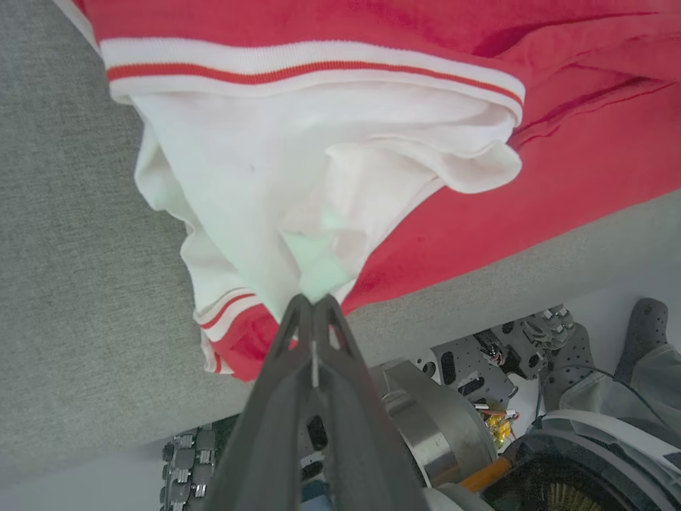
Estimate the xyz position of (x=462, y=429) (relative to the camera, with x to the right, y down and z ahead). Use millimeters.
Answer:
(134, 192, 396)

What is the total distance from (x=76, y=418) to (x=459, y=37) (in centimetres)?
26.8

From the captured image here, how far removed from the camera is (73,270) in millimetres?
143

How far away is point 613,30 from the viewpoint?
0.598ft

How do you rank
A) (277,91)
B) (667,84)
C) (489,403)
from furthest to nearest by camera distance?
(489,403) > (667,84) > (277,91)

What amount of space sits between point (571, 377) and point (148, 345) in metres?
0.823

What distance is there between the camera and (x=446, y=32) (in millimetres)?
160

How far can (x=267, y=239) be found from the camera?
0.126m

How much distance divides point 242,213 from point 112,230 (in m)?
0.067

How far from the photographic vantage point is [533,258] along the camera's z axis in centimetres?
24.8

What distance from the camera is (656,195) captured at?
26.6 cm

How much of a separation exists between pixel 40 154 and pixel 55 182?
0.012 meters

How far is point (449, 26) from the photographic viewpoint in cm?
16.0

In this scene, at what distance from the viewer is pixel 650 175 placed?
25.3 centimetres

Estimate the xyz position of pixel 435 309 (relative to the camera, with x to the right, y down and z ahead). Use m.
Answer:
(0.061, 0.035, 0.231)

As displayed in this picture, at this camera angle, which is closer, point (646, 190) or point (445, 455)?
point (646, 190)

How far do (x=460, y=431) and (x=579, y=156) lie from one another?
30.8cm

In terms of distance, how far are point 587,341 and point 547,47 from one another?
29.27 inches

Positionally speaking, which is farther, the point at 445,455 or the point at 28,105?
the point at 445,455

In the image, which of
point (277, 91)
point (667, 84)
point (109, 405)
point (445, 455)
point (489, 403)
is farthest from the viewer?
point (489, 403)

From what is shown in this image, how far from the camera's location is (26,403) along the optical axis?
15.6 centimetres

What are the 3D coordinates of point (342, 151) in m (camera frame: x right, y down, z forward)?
(0.001, -0.040, 0.134)

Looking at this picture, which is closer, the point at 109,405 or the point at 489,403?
the point at 109,405
